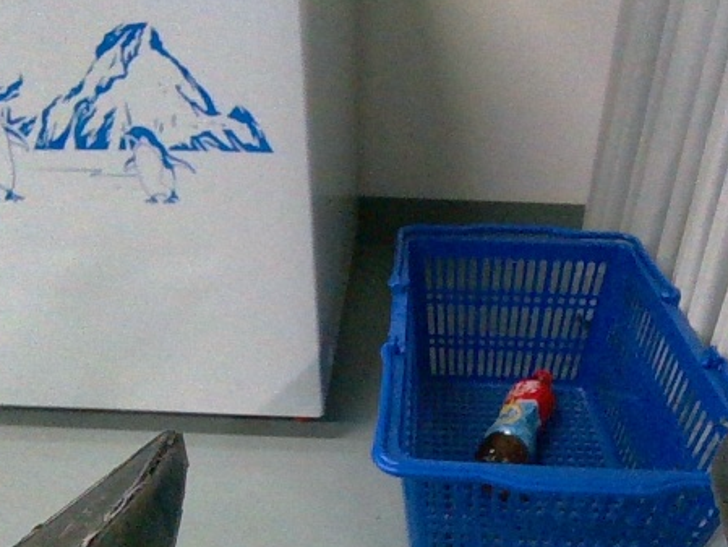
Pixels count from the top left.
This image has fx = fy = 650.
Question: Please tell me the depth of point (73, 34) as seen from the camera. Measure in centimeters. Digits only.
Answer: 60.7

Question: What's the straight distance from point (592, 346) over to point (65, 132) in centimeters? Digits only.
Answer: 69.7

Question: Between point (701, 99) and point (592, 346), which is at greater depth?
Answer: point (592, 346)

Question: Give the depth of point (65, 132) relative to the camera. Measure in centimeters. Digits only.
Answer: 65.1

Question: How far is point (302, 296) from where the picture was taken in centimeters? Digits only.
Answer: 73.4

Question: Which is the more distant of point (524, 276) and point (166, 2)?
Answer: point (524, 276)

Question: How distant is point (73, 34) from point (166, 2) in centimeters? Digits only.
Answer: 9.4

